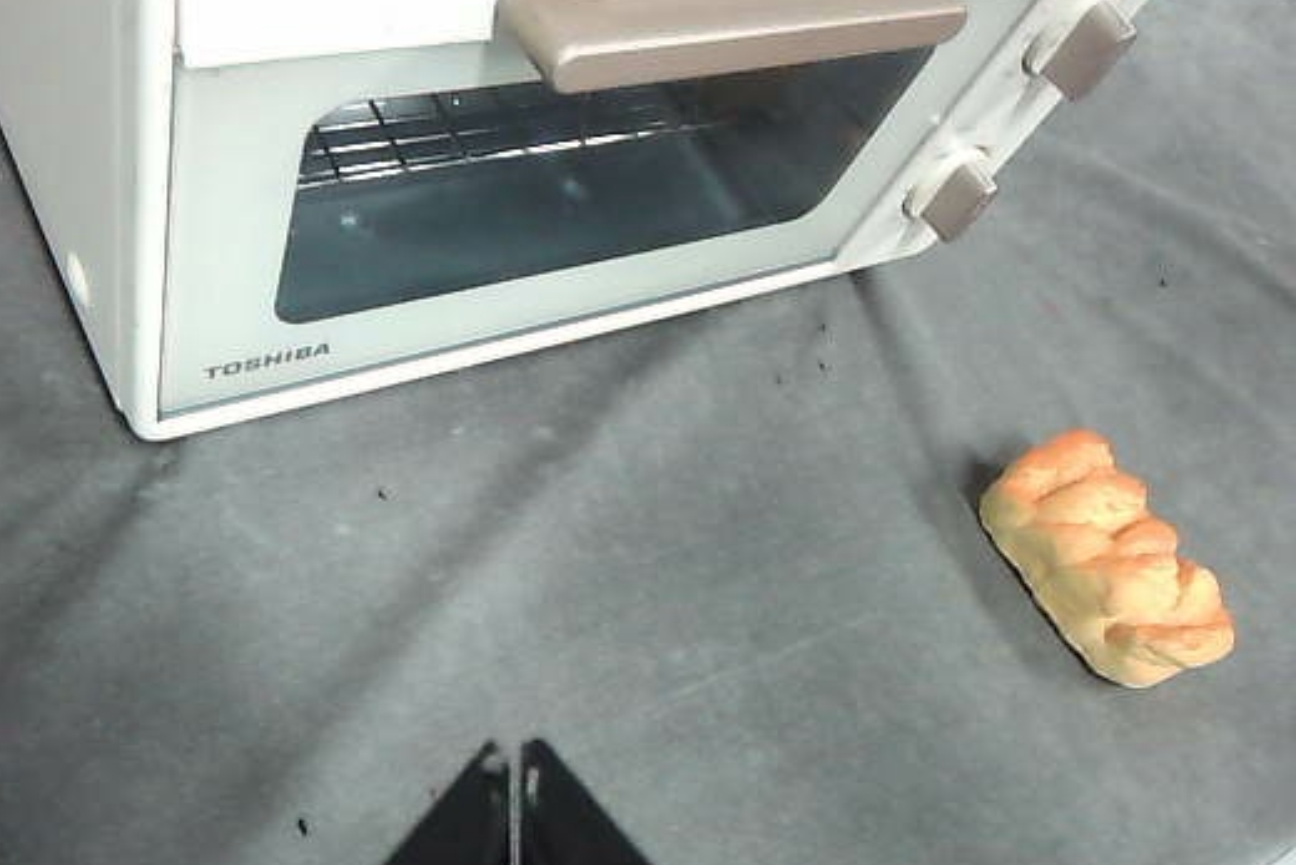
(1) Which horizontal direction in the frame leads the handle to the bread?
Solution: right
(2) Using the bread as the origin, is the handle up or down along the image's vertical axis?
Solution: up
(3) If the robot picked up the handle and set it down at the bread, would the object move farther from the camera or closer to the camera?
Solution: farther
